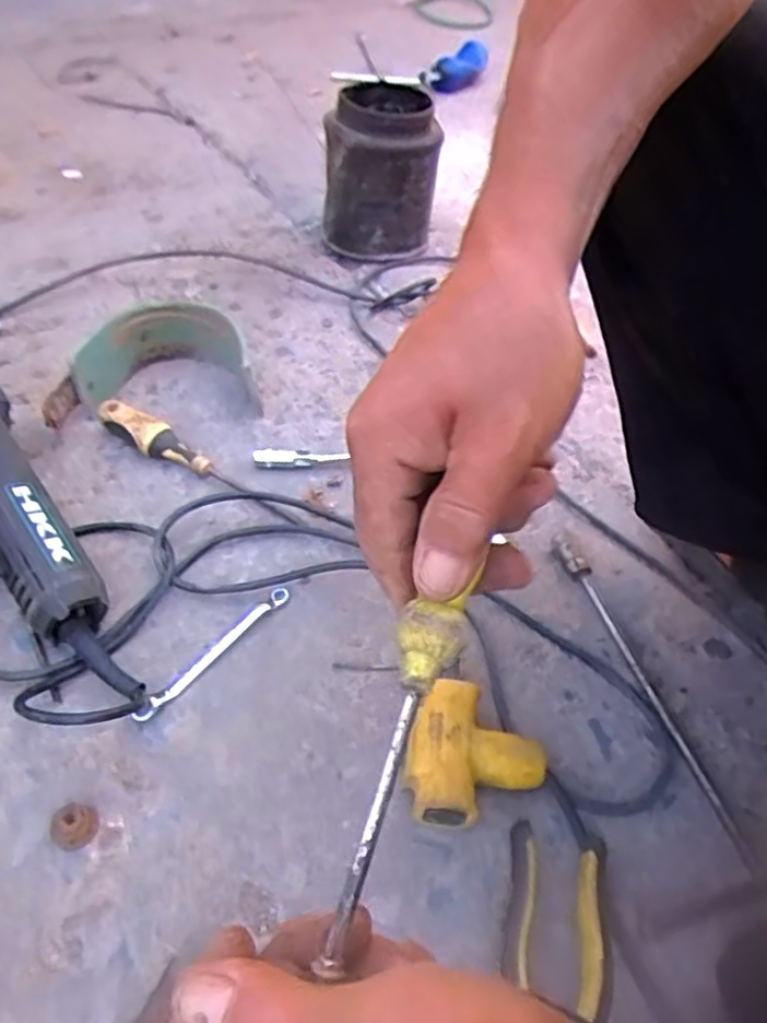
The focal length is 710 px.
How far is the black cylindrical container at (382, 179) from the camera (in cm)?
88.6
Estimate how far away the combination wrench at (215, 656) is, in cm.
50.7
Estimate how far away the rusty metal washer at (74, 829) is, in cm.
42.2
